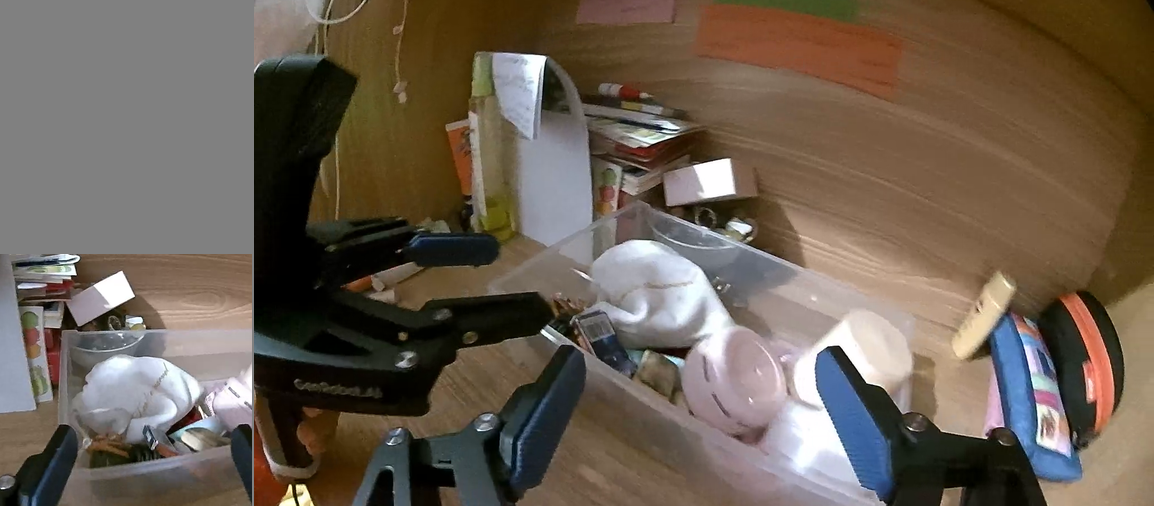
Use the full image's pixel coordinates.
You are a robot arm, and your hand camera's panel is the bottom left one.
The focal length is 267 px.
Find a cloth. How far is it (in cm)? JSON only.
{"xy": [138, 392], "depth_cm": 20.7}
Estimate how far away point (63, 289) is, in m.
0.221
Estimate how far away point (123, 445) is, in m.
0.181
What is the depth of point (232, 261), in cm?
38.4
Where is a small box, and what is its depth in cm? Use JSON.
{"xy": [103, 297], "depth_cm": 28.0}
